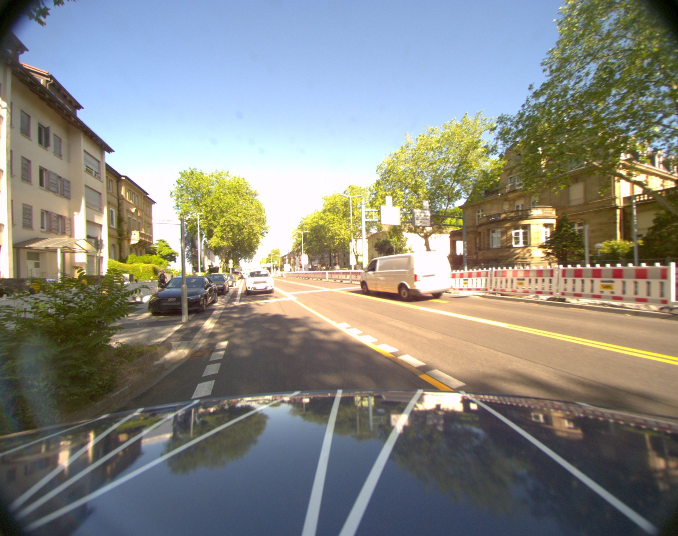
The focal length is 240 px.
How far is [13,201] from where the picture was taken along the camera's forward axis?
1361cm

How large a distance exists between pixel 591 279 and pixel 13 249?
25095mm

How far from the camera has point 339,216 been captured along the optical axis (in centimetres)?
4578

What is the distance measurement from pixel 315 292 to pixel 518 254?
23918mm

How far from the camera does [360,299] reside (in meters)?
11.7

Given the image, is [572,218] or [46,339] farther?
[572,218]

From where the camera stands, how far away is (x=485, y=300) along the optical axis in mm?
9251

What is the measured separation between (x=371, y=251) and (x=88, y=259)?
54.0 meters

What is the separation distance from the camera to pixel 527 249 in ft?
84.8

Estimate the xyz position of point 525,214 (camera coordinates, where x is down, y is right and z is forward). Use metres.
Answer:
(-6.14, 20.18, 25.95)

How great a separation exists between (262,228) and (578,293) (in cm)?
4264

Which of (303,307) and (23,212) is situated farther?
(23,212)

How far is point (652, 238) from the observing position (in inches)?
674

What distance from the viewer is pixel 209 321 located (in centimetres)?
843

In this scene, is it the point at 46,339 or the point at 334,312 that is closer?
the point at 46,339

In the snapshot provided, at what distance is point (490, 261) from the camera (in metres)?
28.5

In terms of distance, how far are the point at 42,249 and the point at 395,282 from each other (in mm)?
20243

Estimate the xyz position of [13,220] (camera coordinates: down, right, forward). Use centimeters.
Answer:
(-286, -1864, 1361)

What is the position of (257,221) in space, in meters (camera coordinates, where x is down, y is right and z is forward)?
(-9.01, -15.30, 44.06)

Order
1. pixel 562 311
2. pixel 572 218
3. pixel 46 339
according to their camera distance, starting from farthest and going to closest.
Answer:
1. pixel 572 218
2. pixel 562 311
3. pixel 46 339

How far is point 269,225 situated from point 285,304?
120 feet

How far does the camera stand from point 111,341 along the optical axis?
335cm

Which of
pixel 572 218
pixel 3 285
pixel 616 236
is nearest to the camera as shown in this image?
pixel 3 285
